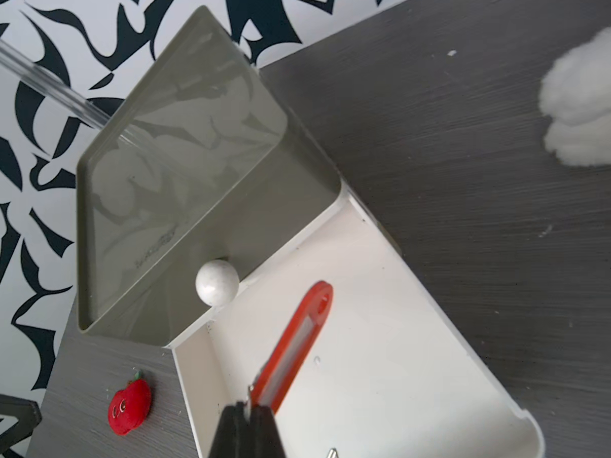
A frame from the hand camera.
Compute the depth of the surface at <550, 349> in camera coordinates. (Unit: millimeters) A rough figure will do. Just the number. 277
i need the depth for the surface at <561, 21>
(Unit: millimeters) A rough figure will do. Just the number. 359
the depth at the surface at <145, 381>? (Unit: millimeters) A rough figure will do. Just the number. 463
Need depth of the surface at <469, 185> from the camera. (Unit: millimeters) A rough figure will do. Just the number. 346
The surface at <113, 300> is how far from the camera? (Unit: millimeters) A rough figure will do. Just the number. 226
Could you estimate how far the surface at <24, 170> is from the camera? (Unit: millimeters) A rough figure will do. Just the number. 651
